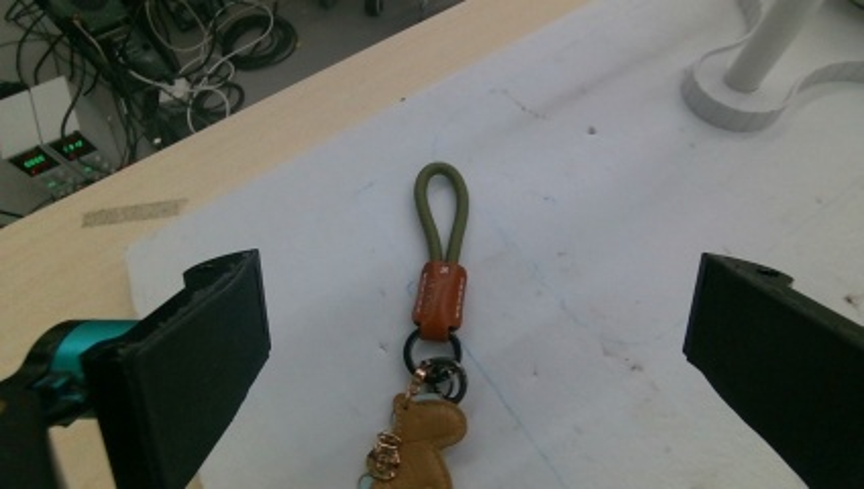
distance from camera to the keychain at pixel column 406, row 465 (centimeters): 19
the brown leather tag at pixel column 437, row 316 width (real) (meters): 0.02
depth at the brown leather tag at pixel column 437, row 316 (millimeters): 211
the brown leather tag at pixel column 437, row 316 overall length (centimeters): 4
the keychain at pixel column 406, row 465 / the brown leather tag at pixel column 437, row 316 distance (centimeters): 7
